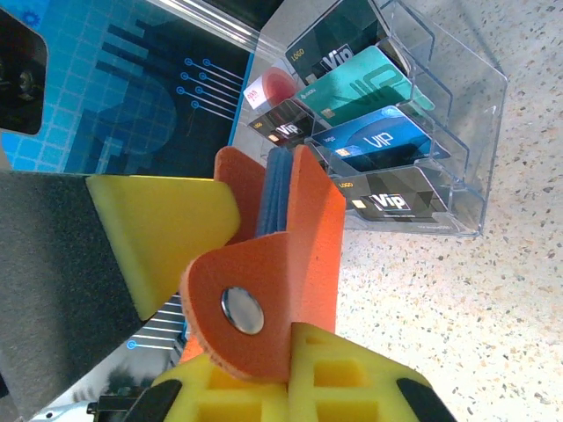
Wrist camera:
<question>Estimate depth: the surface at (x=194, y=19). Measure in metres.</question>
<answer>Around 0.790 m.</answer>
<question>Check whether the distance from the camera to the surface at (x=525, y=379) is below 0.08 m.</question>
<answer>No.</answer>
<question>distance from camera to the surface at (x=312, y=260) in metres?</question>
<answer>Around 0.119 m.</answer>
